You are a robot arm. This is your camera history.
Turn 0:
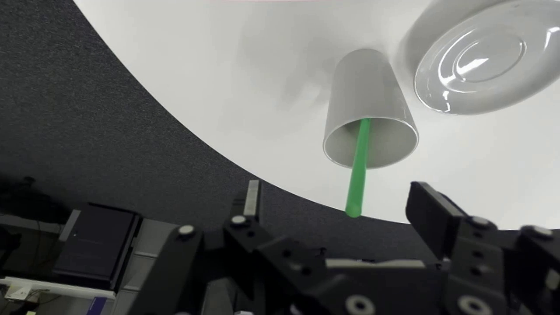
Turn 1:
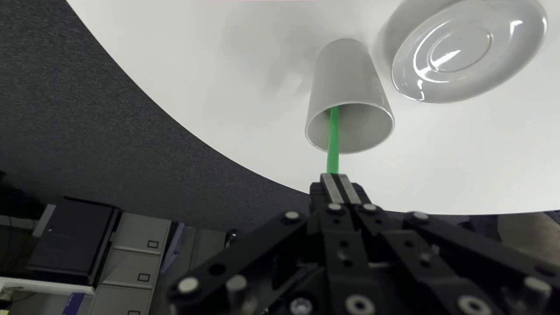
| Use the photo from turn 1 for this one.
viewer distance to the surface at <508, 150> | 0.49 m |
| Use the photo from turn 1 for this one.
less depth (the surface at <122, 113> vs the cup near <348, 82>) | the cup near <348, 82> |
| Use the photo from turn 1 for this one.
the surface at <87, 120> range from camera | 1.70 m |
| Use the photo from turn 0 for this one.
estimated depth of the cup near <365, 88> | 0.28 m |
